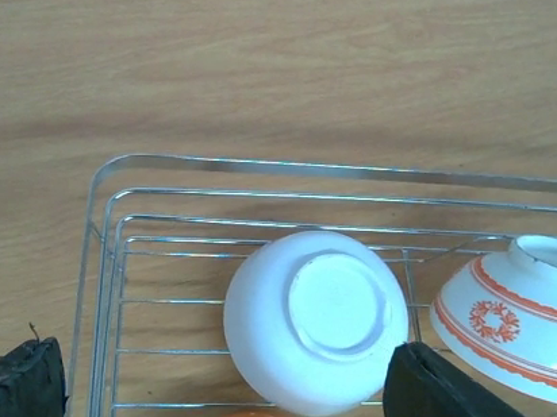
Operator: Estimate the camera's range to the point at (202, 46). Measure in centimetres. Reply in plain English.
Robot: The z-distance from the camera to the point at (202, 46) is 43.9 centimetres.
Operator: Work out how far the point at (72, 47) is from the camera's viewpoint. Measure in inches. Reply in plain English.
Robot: Relative to the camera, the point at (72, 47) sits at a depth of 15.9 inches.
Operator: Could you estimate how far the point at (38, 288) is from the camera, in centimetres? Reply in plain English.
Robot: Along the camera's viewing axis, the point at (38, 288) is 33.0 centimetres out.
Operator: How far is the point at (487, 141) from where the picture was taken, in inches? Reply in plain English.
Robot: In camera coordinates, the point at (487, 141) has a depth of 18.8 inches.
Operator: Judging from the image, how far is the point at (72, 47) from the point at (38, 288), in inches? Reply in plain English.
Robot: As the crow flies, the point at (72, 47) to the point at (38, 288) is 7.7 inches.
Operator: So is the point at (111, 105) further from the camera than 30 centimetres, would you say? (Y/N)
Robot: Y
